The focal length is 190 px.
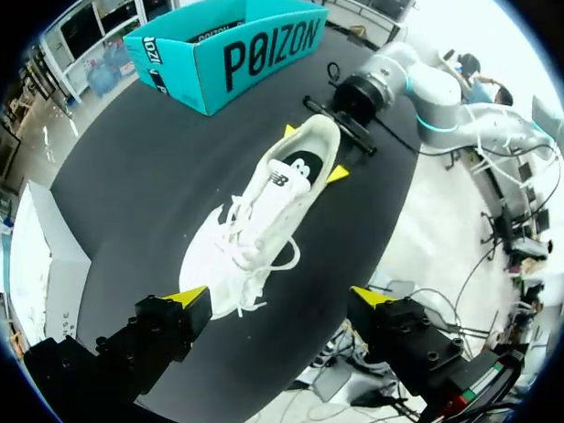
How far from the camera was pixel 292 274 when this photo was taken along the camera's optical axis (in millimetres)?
269

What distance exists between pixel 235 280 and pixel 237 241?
1.59 inches

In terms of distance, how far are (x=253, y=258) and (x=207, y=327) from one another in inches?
6.06

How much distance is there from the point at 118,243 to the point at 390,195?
49.7 centimetres

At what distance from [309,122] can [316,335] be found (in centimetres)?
30.1

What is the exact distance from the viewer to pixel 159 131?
288 mm

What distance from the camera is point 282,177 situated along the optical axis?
186 mm

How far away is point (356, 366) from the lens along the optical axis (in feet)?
2.33

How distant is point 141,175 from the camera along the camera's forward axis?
0.27m

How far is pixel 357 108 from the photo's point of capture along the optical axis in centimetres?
23.7

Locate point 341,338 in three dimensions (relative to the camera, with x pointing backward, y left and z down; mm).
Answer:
(-834, -321, 674)

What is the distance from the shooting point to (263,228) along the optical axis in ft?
0.61

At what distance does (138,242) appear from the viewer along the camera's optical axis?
240mm

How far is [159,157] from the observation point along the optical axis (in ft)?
0.91

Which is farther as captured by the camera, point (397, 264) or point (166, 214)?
point (397, 264)

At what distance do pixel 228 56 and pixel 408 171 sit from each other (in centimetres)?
41.9

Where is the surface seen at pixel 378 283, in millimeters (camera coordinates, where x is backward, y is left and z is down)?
(-952, -553, 407)

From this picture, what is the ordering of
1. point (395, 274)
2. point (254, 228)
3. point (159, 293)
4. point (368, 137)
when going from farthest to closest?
1. point (395, 274)
2. point (368, 137)
3. point (159, 293)
4. point (254, 228)

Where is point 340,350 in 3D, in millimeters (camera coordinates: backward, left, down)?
(-813, -316, 747)

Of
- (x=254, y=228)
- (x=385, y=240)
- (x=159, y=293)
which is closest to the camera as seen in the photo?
(x=254, y=228)

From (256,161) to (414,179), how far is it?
1.56m

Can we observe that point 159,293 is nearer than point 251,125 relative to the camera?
Yes

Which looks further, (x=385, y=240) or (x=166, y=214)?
(x=385, y=240)
